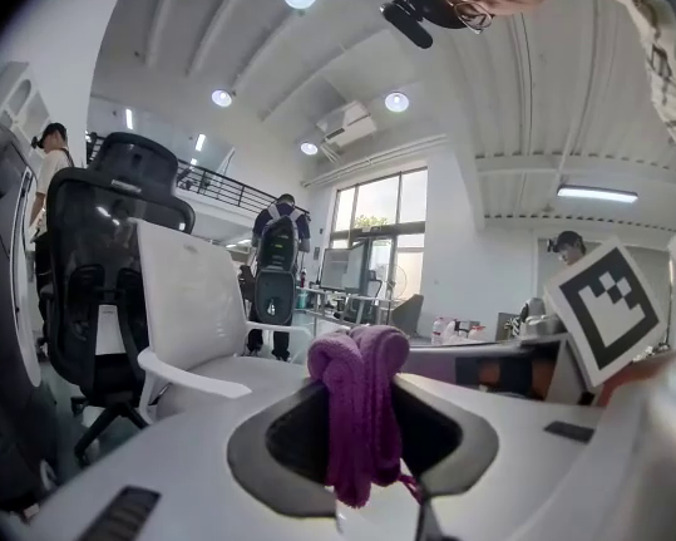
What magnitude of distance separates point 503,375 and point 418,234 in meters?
4.820

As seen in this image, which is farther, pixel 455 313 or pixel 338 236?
pixel 338 236

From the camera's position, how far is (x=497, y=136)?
140.7 cm

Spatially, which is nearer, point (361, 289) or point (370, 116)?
point (361, 289)

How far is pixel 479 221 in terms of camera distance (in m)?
2.956

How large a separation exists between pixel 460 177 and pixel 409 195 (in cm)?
140.8

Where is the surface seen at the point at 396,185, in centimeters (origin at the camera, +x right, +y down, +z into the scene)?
(162.9, -243.8, 500.1)

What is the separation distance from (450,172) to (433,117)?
62.72 inches

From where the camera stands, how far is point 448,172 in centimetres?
382.0

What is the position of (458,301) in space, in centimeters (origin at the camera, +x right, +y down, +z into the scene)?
(249.7, 63.2, 346.2)

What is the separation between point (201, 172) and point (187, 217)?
5508 millimetres

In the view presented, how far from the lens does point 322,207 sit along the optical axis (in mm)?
6498

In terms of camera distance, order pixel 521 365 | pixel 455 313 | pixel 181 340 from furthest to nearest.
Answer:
pixel 455 313 → pixel 181 340 → pixel 521 365

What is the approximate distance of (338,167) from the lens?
5.727 m

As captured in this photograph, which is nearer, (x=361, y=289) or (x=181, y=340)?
(x=181, y=340)

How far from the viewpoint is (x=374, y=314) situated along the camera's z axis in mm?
2335

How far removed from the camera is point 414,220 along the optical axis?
4547mm

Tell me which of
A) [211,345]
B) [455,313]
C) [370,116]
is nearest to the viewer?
[211,345]

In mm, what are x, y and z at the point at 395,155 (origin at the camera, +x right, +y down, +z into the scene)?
(1468, -3076, 4491)

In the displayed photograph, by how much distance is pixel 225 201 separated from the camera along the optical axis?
4838 millimetres

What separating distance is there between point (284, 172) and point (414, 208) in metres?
4.414

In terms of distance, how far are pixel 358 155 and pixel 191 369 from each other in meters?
6.144

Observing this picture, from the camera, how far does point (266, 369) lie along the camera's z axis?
25.30 inches
